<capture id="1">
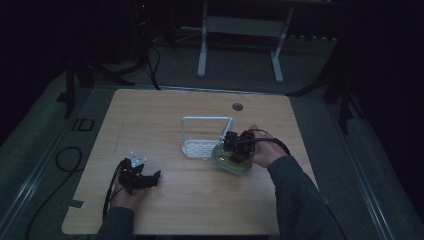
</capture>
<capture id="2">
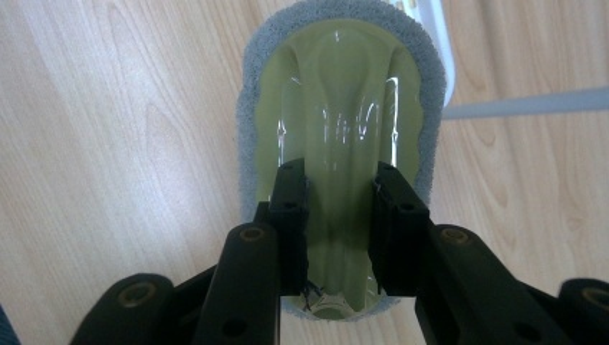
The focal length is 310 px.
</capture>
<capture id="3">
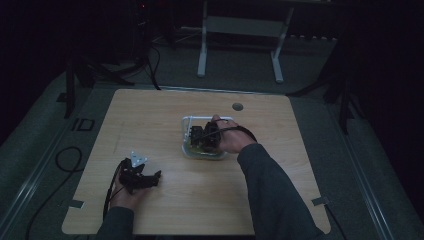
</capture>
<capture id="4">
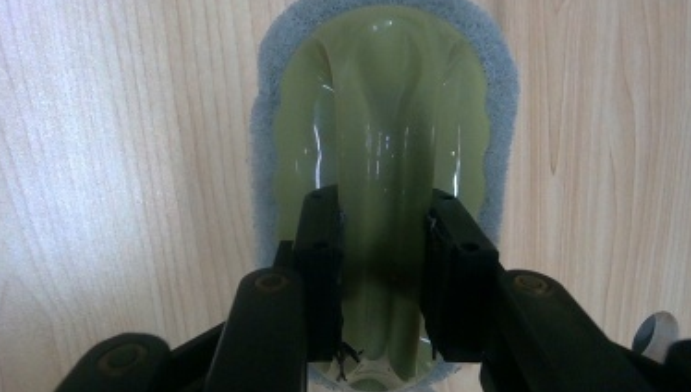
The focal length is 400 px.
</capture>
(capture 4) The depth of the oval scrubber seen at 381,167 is 9.1 cm.
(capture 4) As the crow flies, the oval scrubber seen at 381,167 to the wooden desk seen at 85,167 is 13.7 cm.
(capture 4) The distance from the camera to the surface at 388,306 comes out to 9.4 cm.
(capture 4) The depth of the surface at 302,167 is 10.8 cm.
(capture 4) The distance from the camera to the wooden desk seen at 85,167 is 16.4 cm.
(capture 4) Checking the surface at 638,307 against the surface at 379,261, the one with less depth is the surface at 379,261.
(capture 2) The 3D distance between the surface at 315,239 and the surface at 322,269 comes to 1.0 cm.
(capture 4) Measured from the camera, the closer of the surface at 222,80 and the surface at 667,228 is the surface at 222,80.
